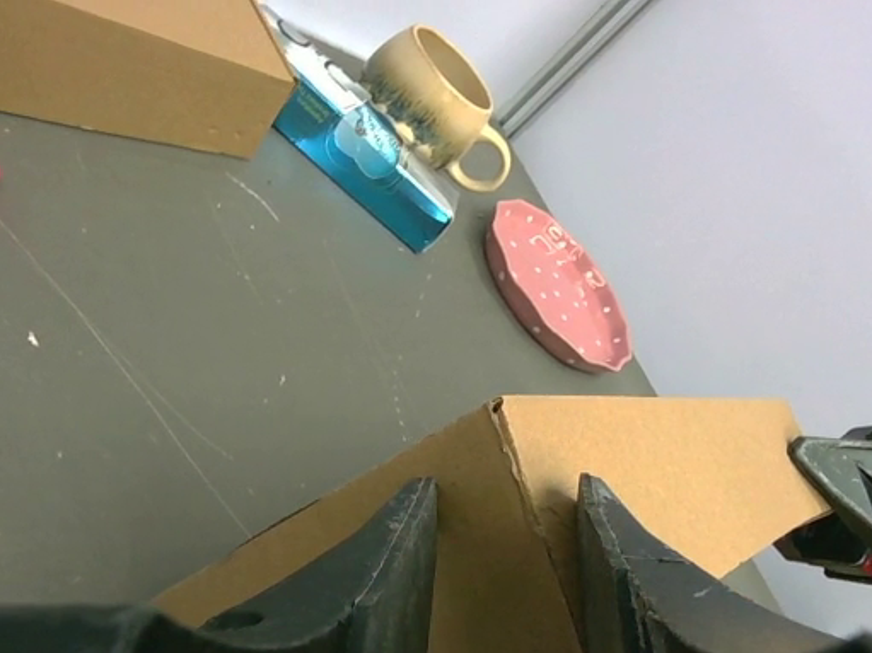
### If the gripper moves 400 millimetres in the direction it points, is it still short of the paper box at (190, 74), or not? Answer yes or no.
no

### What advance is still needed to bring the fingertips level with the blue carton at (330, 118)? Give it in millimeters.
368 millimetres

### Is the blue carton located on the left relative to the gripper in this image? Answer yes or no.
yes

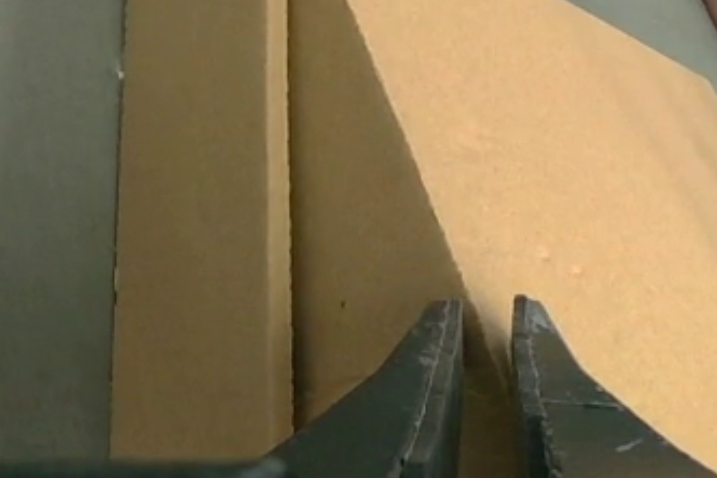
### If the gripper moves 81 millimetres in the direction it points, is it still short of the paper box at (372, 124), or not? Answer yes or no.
no

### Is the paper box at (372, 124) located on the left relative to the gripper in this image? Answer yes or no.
yes

